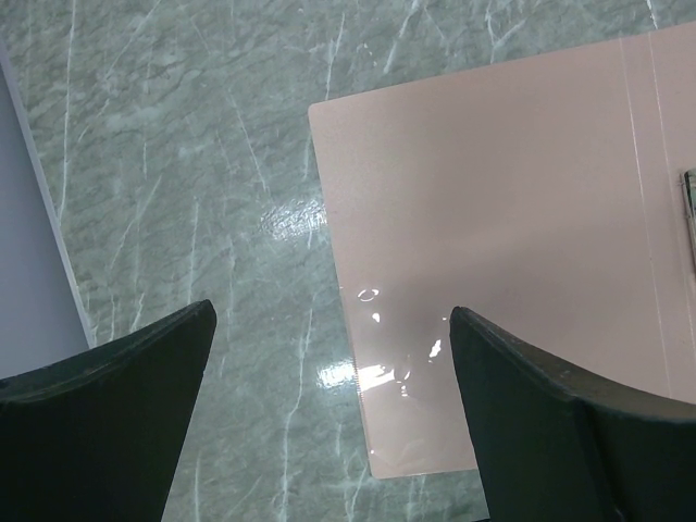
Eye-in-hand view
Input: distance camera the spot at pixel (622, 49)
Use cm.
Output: Approx. 30.6 centimeters.
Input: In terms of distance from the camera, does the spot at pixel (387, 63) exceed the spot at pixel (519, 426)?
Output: Yes.
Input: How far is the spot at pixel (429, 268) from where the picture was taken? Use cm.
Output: Approx. 33.4 centimeters.
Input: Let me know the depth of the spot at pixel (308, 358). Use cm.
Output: Approx. 35.1 centimeters.
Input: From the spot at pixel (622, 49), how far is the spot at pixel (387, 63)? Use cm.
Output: Approx. 17.1 centimeters.
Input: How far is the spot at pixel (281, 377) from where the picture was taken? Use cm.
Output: Approx. 35.5 centimeters.
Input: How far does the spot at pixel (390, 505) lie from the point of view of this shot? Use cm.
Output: Approx. 35.0 centimeters.
